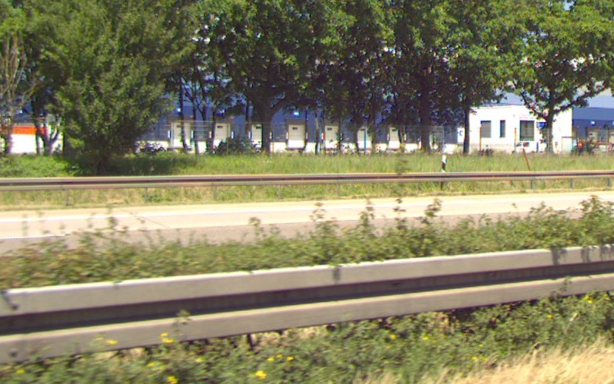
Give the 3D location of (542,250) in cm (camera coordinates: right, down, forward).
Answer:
(143, 35, 444)

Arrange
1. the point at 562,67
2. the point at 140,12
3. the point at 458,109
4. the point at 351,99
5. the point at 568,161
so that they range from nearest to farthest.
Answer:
the point at 140,12
the point at 568,161
the point at 562,67
the point at 351,99
the point at 458,109

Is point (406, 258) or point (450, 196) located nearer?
point (406, 258)

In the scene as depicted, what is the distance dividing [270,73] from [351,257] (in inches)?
1485

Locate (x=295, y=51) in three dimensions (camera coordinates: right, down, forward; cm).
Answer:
(-51, -639, 3549)

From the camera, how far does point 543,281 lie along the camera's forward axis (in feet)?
14.8

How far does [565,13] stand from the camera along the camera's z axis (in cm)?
4632

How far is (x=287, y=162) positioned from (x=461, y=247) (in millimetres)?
23887

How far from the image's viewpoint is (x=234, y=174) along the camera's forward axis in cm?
2277

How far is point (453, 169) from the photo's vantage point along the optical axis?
2569cm

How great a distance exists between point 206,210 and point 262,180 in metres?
9.22

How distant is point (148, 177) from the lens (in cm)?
2179

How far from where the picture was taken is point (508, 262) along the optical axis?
14.3ft

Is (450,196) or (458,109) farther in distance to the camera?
(458,109)

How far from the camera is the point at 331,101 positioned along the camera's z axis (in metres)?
46.6

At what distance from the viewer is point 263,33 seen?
37649 millimetres

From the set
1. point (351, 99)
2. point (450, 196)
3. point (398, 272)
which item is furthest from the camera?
point (351, 99)

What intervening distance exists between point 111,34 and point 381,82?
1161 inches

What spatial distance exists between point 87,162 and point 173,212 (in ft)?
31.8

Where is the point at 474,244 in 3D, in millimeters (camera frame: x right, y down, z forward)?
(980, 299, 4311)

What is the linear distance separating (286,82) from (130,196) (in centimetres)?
2143

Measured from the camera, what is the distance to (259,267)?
3829 millimetres

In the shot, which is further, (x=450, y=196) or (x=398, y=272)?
(x=450, y=196)
